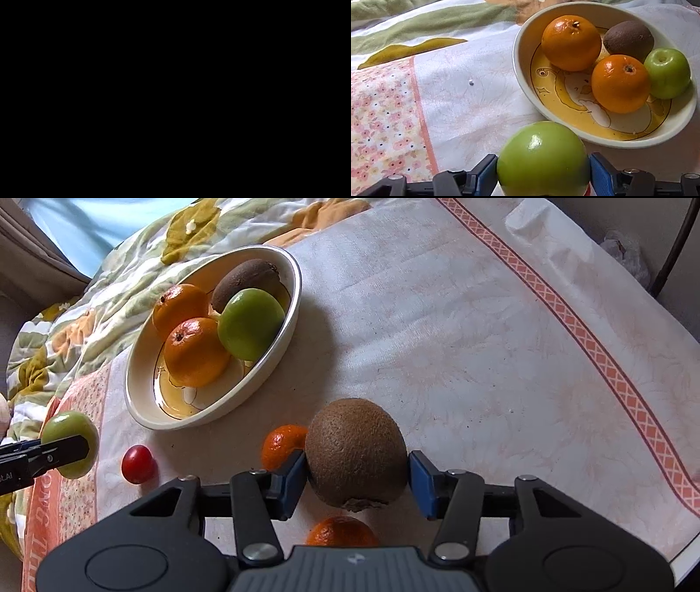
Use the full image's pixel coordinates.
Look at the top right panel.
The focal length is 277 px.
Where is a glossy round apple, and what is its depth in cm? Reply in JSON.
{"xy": [542, 173], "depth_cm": 12.2}
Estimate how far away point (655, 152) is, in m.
0.253
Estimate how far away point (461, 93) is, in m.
0.269
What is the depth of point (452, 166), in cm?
22.3
